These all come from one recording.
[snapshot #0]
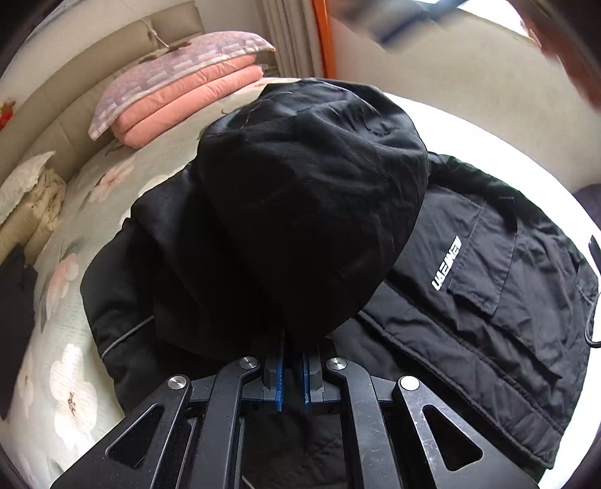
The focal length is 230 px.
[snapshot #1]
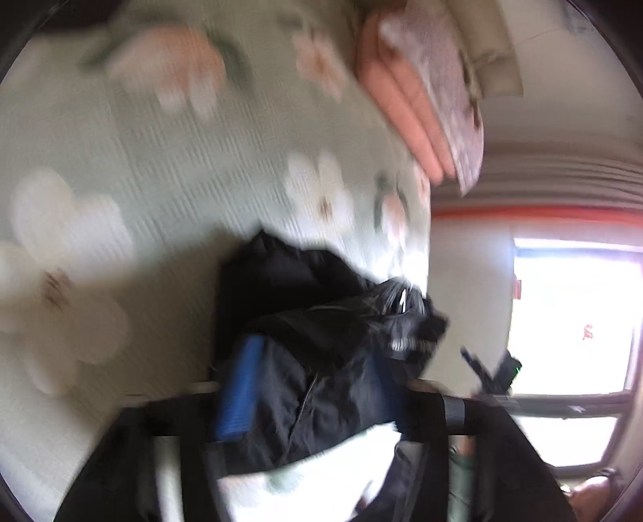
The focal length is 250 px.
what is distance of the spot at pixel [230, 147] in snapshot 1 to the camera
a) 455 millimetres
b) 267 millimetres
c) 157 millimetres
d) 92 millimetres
b) 267 millimetres
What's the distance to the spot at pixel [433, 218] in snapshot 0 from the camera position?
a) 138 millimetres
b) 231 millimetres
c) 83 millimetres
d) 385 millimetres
b) 231 millimetres
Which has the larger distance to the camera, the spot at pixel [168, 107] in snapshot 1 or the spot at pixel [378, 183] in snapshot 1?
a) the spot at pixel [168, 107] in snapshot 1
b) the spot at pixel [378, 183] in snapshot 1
b) the spot at pixel [378, 183] in snapshot 1
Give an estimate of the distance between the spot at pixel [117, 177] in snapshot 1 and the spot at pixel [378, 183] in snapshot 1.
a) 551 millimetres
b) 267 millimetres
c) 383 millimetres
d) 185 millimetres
a) 551 millimetres
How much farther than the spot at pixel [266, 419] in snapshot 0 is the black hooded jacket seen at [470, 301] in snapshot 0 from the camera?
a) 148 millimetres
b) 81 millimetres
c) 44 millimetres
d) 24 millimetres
d) 24 millimetres
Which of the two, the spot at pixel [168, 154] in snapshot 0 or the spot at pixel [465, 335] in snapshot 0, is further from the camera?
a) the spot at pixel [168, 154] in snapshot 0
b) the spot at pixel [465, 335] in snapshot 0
a) the spot at pixel [168, 154] in snapshot 0
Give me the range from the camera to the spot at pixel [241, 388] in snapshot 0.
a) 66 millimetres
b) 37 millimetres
a) 66 millimetres
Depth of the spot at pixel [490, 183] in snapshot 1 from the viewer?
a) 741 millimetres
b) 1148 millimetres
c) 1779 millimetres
b) 1148 millimetres
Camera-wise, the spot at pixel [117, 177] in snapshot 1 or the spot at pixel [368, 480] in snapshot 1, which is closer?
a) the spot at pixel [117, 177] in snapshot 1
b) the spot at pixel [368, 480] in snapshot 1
a) the spot at pixel [117, 177] in snapshot 1
